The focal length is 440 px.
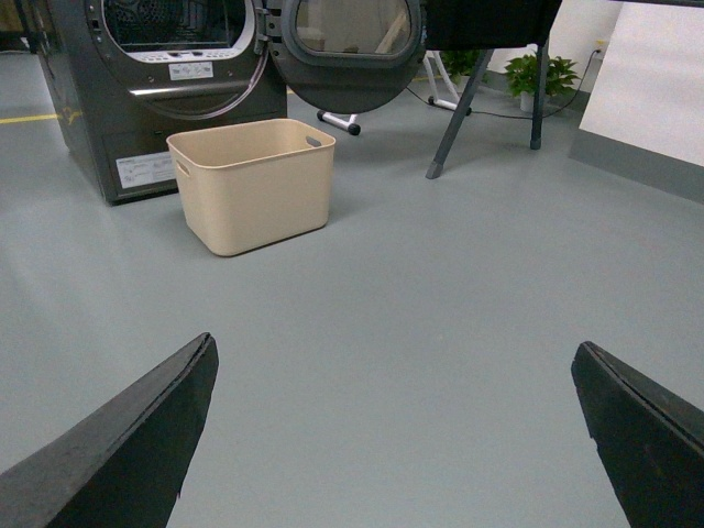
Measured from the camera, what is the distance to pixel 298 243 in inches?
46.58

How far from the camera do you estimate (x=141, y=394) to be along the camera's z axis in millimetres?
76

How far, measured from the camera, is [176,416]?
0.268 ft

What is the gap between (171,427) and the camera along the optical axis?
0.262 ft

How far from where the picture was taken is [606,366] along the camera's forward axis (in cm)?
8.8

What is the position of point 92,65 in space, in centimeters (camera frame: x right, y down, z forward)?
(-63.6, -50.4, 106.9)

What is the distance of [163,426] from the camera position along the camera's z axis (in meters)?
0.077

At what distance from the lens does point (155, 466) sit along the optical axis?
7.6 cm

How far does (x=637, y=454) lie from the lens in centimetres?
8.0

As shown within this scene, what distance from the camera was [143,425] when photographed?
0.071m

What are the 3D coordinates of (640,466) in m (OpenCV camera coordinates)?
(0.053, 0.036, 0.080)

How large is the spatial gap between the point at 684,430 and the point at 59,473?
95 millimetres

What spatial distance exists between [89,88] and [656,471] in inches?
52.22

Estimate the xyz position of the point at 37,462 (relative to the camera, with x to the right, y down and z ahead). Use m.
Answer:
(-0.045, 0.028, 0.062)

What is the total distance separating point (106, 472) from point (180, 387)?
2.1 cm
